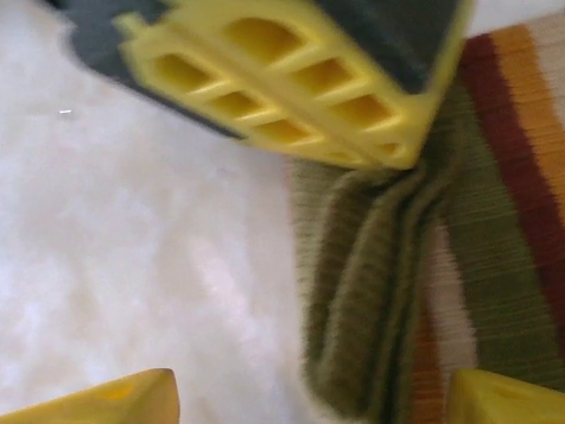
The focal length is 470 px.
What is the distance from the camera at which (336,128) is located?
0.087 metres

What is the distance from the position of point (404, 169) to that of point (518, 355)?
0.164 feet

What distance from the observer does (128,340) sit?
14.9cm

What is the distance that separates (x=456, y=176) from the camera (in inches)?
4.39

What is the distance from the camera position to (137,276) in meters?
0.151

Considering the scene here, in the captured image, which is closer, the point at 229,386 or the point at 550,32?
the point at 550,32

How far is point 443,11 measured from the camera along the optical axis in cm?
6.8

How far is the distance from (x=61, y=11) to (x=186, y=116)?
0.096ft

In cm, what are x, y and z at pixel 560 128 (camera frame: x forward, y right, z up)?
(10.7, 6.6, 2.0)

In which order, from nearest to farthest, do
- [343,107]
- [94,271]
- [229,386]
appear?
[343,107] < [229,386] < [94,271]

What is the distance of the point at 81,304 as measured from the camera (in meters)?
0.157

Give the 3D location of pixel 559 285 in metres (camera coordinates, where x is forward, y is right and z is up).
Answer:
(0.102, 0.063, -0.017)

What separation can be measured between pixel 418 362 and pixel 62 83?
0.502ft

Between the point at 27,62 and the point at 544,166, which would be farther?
the point at 27,62

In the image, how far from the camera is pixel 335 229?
0.342 feet

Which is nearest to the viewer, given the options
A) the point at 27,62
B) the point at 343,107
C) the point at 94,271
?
the point at 343,107

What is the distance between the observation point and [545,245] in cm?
10.4

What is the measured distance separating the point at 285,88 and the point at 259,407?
0.094 m

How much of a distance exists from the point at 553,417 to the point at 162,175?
4.90 inches

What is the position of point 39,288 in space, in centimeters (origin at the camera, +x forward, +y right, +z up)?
(16.4, -8.3, -2.6)

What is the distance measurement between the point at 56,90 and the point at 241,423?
0.433 ft

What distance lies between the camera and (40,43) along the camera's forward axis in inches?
7.07
